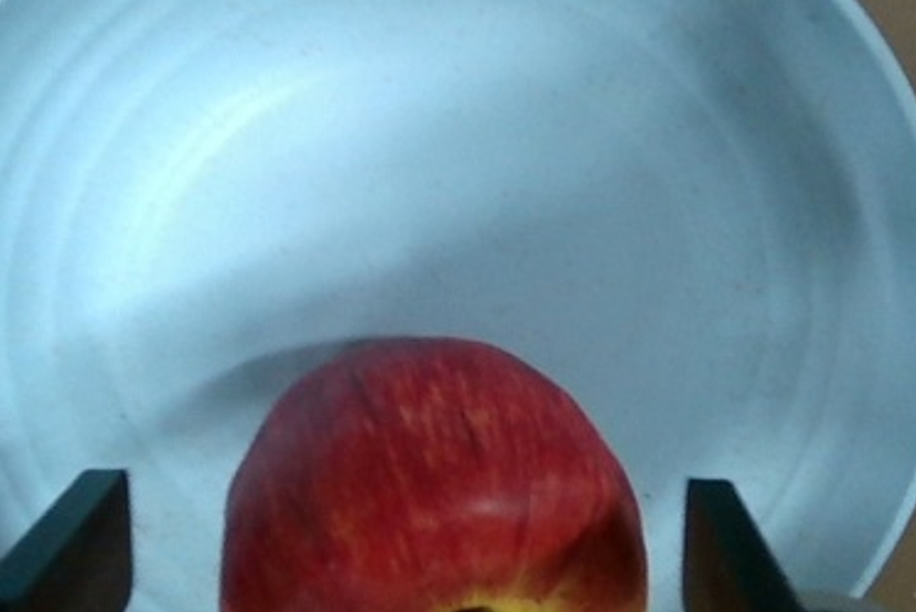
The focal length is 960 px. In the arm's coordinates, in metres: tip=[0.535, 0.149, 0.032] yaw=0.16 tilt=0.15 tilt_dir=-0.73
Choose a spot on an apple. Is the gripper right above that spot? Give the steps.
Apple: pixel (435, 546)
Where the gripper would land: (409, 535)
Gap right in the picture: about 0.003 m
Gap up in the picture: about 0.017 m
Picture right, in the arm's axes = (cos(yaw), sin(yaw)) = (cos(0.16), sin(0.16)) = (0.987, 0.159)
Picture up, in the arm's axes = (-sin(yaw), cos(yaw)) = (-0.159, 0.987)
Move = gap right * picture right + gap up * picture up = 0.003 * (0.987, 0.159) + 0.017 * (-0.159, 0.987) = (0.000, 0.017) m
Target = tip + move = (0.535, 0.149) + (0.000, 0.017) = (0.535, 0.166) m
Length of the move = sqrt(0.000^2 + 0.017^2) = 0.017 m
Lined up (within 0.02 m)? 0.017 < 0.02, so yes
